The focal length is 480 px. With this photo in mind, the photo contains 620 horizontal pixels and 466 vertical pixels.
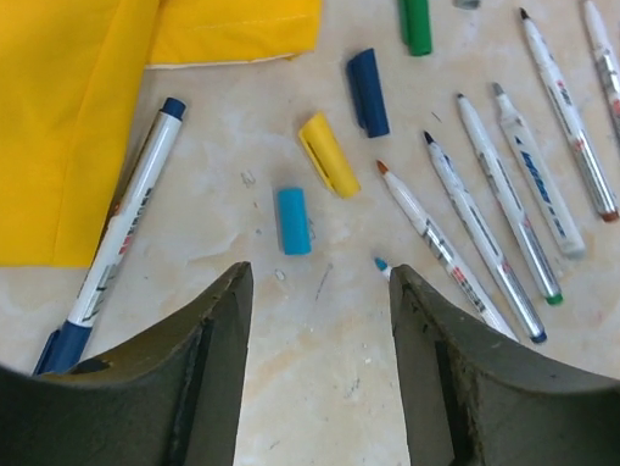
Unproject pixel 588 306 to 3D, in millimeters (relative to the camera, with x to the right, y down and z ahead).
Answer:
(169, 45, 284)

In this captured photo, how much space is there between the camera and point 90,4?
6.56 inches

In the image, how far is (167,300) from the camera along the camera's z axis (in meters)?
0.211

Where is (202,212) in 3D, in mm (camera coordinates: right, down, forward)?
(-48, -9, 214)

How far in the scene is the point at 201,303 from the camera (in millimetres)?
112

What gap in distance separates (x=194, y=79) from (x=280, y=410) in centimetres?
15.8

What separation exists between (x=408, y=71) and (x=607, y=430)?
0.225 m

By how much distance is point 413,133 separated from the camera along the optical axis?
0.799ft

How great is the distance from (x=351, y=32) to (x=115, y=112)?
0.119 metres

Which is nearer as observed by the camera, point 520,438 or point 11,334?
point 520,438

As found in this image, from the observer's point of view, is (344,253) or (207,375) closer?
(207,375)

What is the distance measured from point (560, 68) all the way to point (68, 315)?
286mm

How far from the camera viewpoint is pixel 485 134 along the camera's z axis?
0.248 m

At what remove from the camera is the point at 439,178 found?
0.816 feet

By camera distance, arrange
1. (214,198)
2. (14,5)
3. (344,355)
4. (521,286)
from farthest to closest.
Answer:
(521,286)
(344,355)
(214,198)
(14,5)

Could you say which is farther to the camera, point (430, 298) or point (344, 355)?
point (344, 355)

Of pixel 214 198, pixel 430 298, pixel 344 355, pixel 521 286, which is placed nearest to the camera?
pixel 430 298

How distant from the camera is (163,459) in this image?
0.227ft

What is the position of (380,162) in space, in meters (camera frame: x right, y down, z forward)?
(0.035, -0.035, 0.234)

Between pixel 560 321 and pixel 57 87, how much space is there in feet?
0.927

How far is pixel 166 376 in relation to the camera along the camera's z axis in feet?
0.232

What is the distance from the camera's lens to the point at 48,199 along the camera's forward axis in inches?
7.02

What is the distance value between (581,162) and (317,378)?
19.4cm
